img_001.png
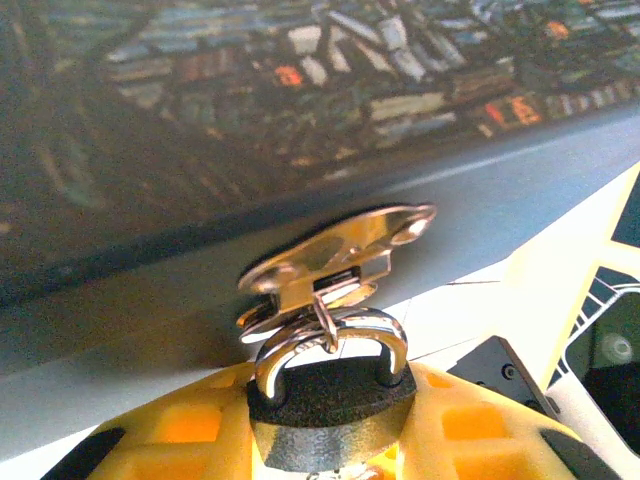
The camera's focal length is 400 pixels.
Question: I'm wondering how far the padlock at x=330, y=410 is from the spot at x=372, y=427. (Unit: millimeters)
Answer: approx 10 mm

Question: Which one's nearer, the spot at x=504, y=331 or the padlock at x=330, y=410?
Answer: The padlock at x=330, y=410, it seems.

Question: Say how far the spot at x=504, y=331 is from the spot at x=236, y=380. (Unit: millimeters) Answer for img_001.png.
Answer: Straight line: 690 mm.

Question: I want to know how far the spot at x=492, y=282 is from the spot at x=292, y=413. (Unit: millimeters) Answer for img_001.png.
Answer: That's roughly 601 mm.

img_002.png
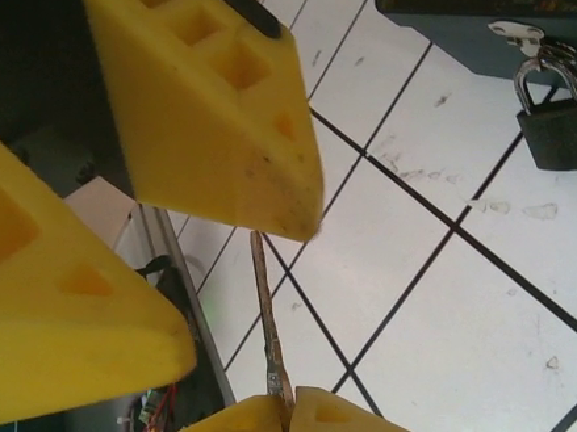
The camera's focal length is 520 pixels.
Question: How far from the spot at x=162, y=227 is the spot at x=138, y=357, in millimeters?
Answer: I get 548 mm.

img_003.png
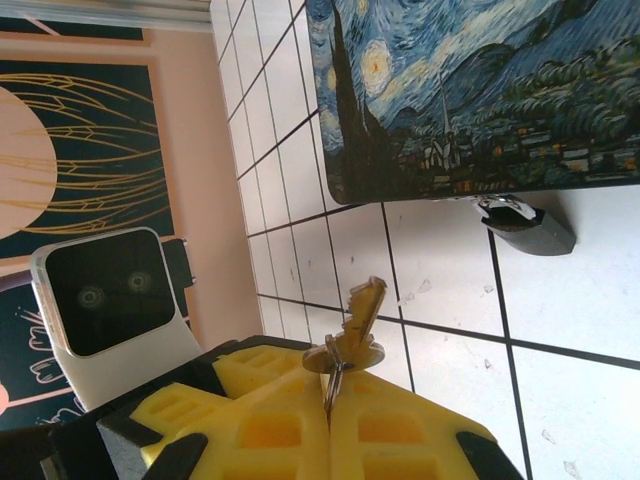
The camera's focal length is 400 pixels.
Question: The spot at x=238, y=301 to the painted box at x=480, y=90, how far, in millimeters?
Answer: About 653 mm.

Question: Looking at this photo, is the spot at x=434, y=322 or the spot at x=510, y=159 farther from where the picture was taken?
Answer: The spot at x=434, y=322 is further away.

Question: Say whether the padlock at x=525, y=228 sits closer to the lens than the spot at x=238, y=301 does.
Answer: yes

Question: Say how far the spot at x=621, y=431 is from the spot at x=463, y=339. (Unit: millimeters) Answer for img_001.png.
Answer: About 494 mm apart.

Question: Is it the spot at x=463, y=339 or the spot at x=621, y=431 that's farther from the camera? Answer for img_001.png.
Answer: Looks like the spot at x=463, y=339.

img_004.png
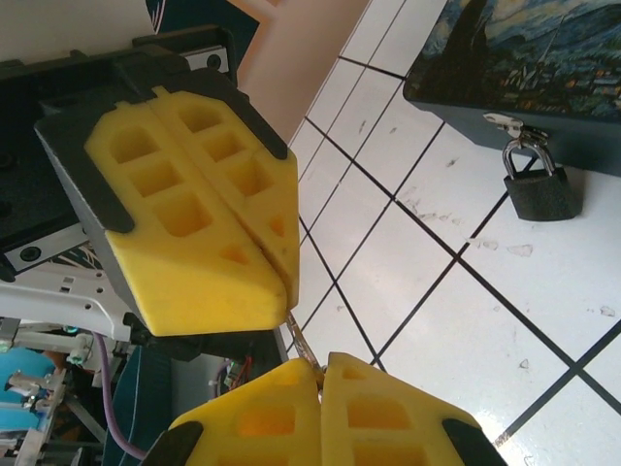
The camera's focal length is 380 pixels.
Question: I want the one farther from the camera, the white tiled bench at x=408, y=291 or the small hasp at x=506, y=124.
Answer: That's the white tiled bench.

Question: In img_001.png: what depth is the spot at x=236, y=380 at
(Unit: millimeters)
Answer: It's 85 mm away.

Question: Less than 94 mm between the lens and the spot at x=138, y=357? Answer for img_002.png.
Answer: yes

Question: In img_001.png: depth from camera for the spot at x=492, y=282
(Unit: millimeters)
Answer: The depth is 610 mm.

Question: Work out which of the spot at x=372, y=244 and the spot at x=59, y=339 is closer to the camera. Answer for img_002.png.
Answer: Looks like the spot at x=59, y=339.

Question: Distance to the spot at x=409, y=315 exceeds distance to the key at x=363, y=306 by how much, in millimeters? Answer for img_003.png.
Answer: I'd say 218 mm.

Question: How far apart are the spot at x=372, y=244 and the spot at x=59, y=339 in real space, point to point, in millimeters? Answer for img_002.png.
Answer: Close to 263 mm.

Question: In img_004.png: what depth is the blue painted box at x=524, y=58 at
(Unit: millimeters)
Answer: About 179 mm from the camera.

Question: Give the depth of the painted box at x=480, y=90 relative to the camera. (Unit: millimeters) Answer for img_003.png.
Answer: 128 mm, roughly.

